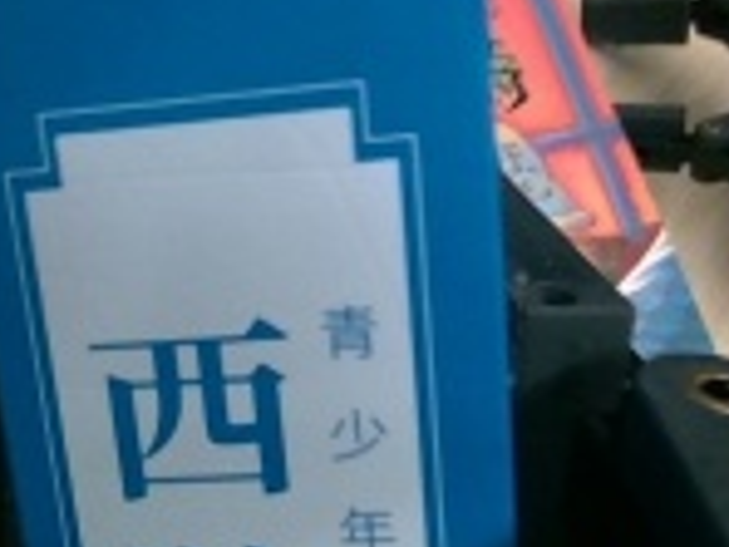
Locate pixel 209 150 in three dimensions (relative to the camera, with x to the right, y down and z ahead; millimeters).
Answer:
(-8, -7, 57)

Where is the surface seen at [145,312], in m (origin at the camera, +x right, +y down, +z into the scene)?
(-0.012, 0.002, 0.060)

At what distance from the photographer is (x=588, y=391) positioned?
0.084 meters

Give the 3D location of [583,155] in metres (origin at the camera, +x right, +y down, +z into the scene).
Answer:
(0.059, -0.034, 0.318)

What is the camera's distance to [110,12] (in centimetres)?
5.3

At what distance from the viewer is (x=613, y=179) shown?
0.319 meters

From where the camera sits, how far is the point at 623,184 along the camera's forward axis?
12.62 inches

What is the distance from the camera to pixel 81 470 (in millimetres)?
64

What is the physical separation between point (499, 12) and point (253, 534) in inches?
10.81

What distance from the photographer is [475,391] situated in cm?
6.6

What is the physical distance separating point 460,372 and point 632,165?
10.65 inches

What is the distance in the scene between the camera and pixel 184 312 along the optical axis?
0.200 feet

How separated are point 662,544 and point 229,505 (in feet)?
0.088

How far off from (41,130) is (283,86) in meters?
0.013

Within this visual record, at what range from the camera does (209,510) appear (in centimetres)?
6.6

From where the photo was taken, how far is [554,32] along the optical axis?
32.9 centimetres
